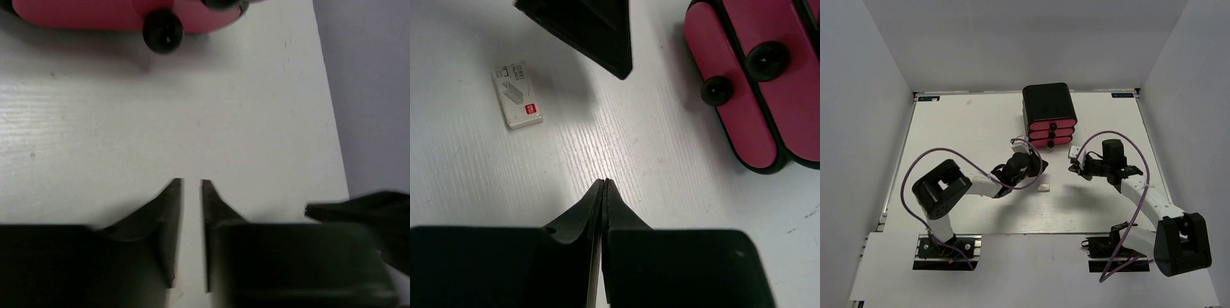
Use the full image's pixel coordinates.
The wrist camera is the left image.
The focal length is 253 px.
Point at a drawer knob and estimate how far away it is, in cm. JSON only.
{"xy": [162, 35], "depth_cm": 17.8}
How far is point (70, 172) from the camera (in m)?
0.163
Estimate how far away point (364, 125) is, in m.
0.526
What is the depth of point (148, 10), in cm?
17.4
